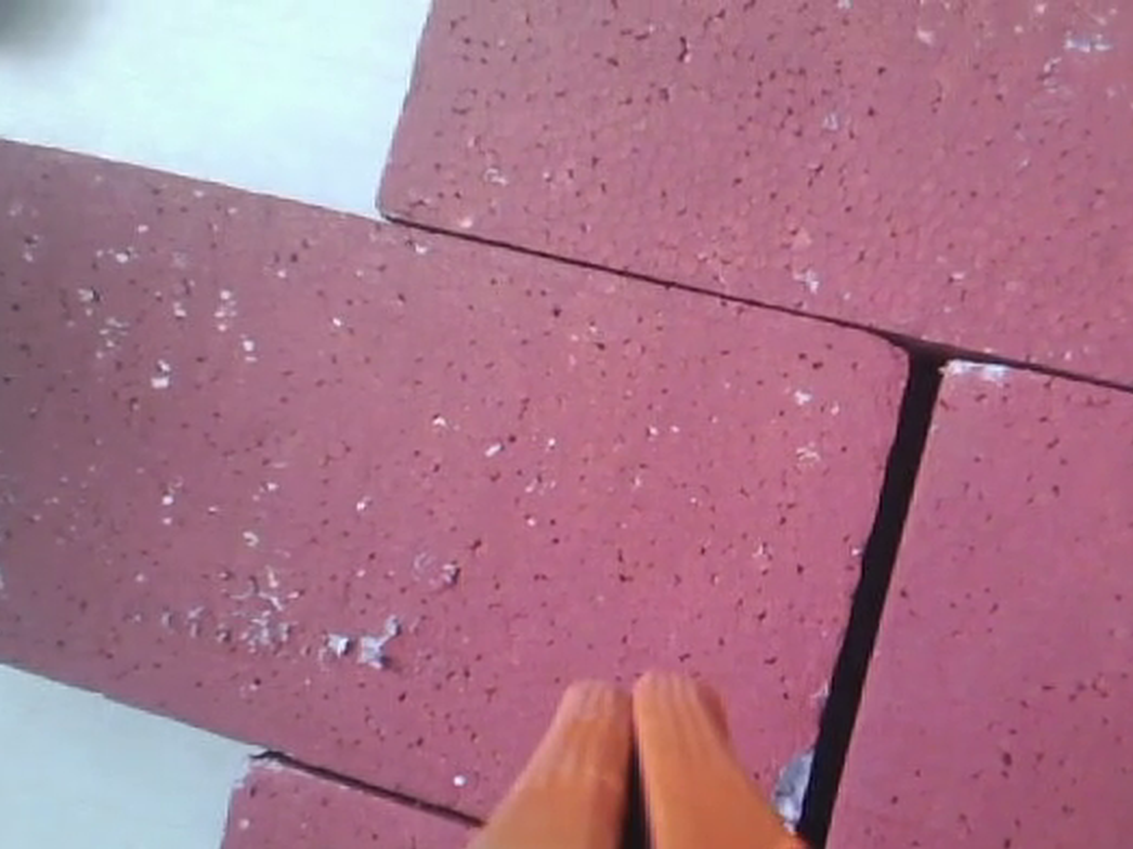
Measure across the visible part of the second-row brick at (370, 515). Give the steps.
Physical size ≈ 11.7 cm
Edge pixels: (314, 762), (433, 242)
Size in the image = √((433 - 314)² + (762 - 242)²) = 533 px
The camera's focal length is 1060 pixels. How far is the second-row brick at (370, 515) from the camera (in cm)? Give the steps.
Distance = focal length × physical size / size in the image = 1060 × 11.7 / 533 = 23.3 cm
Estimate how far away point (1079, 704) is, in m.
0.21
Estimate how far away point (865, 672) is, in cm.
21.7
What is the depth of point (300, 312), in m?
0.24
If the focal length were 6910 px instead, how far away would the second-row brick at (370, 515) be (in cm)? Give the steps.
Distance = focal length × physical size / size in the image = 6910 × 11.7 / 533 = 151.7 cm
